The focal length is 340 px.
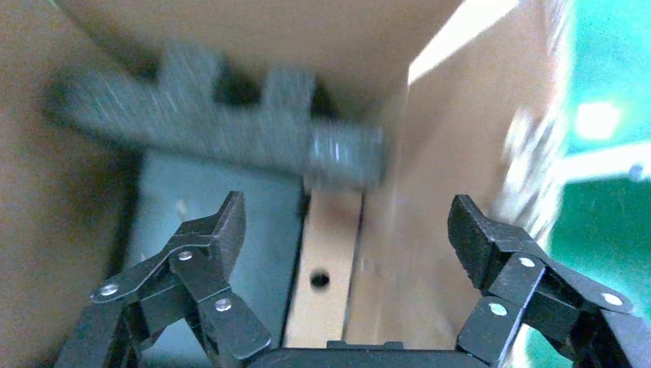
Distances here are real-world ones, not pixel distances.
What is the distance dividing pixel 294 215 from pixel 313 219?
0.023m

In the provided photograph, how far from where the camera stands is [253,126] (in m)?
0.270

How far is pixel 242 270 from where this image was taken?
1.194 feet

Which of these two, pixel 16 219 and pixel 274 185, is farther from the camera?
pixel 274 185

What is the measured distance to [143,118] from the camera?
266 mm

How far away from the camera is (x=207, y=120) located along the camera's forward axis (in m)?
0.269

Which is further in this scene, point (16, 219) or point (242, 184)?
point (242, 184)

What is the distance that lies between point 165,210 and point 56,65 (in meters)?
0.159

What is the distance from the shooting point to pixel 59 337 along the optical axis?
30.8 centimetres

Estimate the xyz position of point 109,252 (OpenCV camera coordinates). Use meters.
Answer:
(-0.221, 0.071, 0.350)

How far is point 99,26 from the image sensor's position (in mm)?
260

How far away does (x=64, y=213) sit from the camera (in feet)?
0.932

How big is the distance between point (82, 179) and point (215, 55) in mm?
160

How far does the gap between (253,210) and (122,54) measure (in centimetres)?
18.4

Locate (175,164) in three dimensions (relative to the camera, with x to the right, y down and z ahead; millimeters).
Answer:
(-155, -20, 355)

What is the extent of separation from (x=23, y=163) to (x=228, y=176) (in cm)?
16.3

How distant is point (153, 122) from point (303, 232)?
0.178 meters

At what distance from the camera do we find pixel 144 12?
23.8cm

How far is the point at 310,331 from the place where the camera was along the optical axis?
35.4 centimetres

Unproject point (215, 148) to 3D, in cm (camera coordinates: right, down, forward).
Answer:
(-8.7, -2.8, 27.0)

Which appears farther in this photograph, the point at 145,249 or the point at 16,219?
the point at 145,249
